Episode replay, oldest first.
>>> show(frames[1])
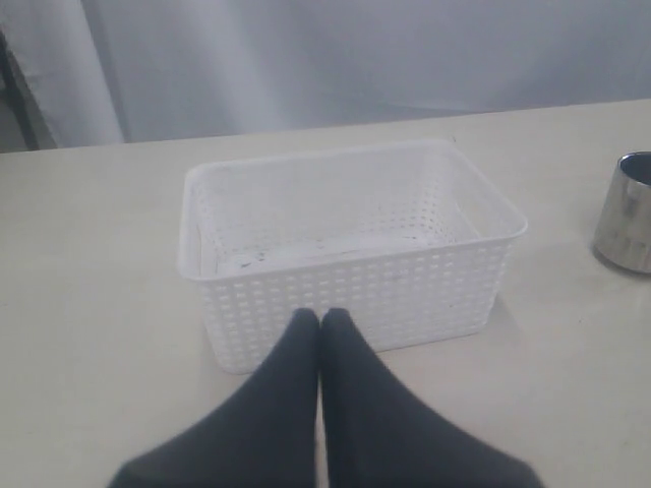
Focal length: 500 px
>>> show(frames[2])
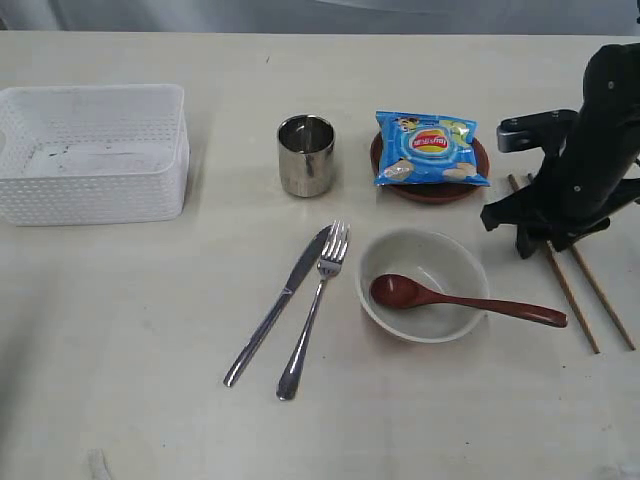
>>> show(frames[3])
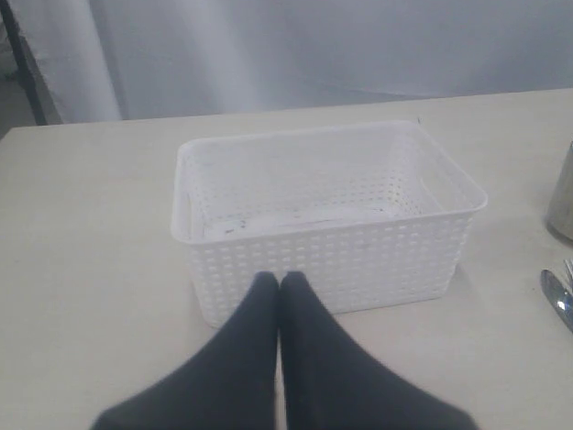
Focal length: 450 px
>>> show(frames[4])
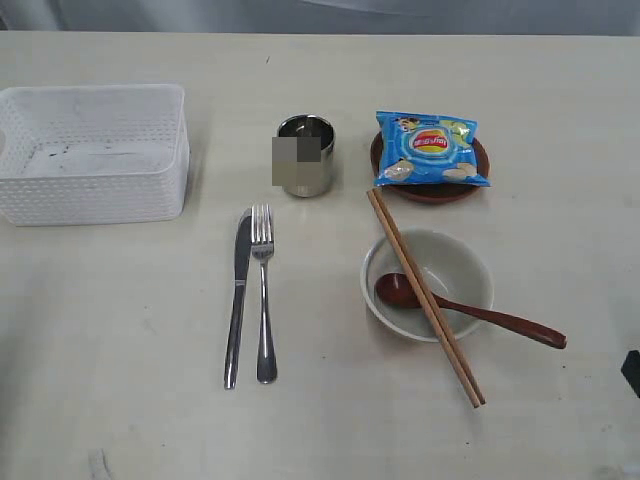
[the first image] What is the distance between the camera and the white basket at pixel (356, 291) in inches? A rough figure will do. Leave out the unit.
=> 12
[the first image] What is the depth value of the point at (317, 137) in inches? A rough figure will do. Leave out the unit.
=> 26
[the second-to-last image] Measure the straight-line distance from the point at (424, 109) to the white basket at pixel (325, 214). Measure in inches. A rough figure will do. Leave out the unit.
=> 11
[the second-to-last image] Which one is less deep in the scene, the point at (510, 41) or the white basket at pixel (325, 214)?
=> white basket at pixel (325, 214)
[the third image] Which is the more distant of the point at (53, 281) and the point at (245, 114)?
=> point at (245, 114)
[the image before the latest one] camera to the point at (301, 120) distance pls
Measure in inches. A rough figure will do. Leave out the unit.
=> 24
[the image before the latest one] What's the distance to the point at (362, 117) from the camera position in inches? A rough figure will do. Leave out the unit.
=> 24
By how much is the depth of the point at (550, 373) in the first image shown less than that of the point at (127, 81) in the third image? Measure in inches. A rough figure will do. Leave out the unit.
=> 12
